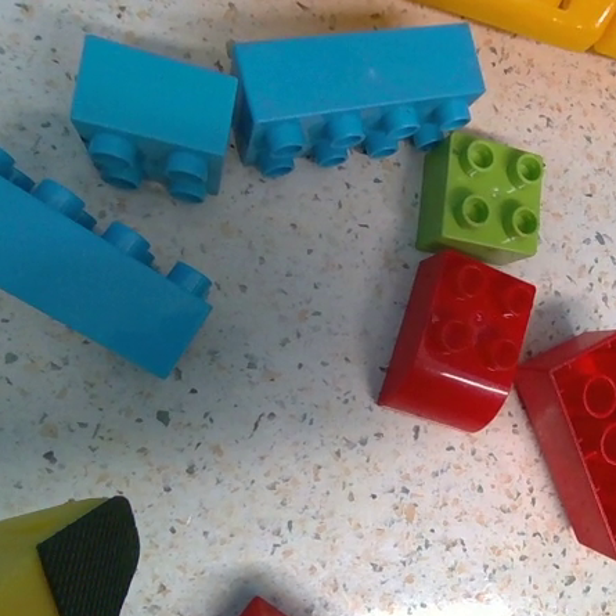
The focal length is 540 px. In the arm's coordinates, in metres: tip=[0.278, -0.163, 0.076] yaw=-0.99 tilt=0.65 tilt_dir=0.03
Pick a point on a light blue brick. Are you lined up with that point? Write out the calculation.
Light blue brick: at (22, 236)
Where the gripper would land if lowered vertically: (308, 466)
Gap right in the picture ~ -0.066 m
Gap up in the picture ~ 0.055 m
Picture right, in the arm's axes = (cos(yaw), sin(yaw)) = (cos(-0.99), sin(-0.99)) = (0.549, -0.836)
Picture up, in the arm's axes = (-sin(yaw), cos(yaw)) = (0.836, 0.549)
Move = gap right * picture right + gap up * picture up = -0.066 * (0.549, -0.836) + 0.055 * (0.836, 0.549) = (0.010, 0.085) m
Goal = tip + move = (0.278, -0.163) + (0.010, 0.085) = (0.288, -0.078) m
Distance to move = sqrt(0.010**2 + 0.085**2) = 0.086 m
Lined up (within 0.02 m)? 0.086 >= 0.02, so no
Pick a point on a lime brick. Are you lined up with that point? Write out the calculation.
Lime brick: at (482, 186)
Where the gripper would land if lowered vertically: (308, 466)
Gap right in the picture ~ 0.045 m
Gap up in the picture ~ 0.082 m
Picture right, in the arm's axes = (cos(yaw), sin(yaw)) = (cos(-0.99), sin(-0.99)) = (0.549, -0.836)
Picture up, in the arm's axes = (-sin(yaw), cos(yaw)) = (0.836, 0.549)
Move = gap right * picture right + gap up * picture up = 0.045 * (0.549, -0.836) + 0.082 * (0.836, 0.549) = (0.093, 0.007) m
Goal = tip + move = (0.278, -0.163) + (0.093, 0.007) = (0.371, -0.156) m
Distance to move = sqrt(0.093**2 + 0.007**2) = 0.093 m
Lined up (within 0.02 m)? 0.093 >= 0.02, so no
